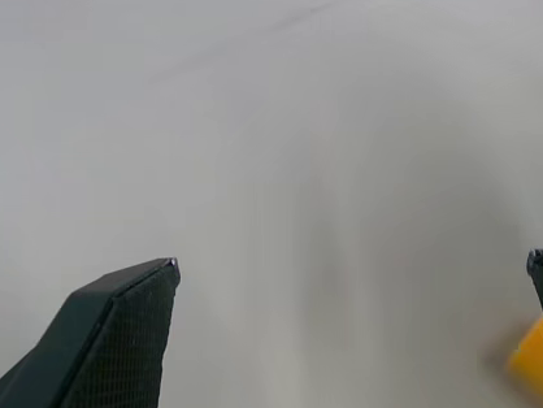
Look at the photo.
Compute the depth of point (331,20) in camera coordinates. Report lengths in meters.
Approximately 0.382m
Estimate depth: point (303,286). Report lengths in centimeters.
Approximately 22.8cm
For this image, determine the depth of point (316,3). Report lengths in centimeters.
Approximately 39.9cm
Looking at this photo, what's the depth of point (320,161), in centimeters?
Approximately 28.2cm
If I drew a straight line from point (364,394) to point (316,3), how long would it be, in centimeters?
Approximately 30.7cm
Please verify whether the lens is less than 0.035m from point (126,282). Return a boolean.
False
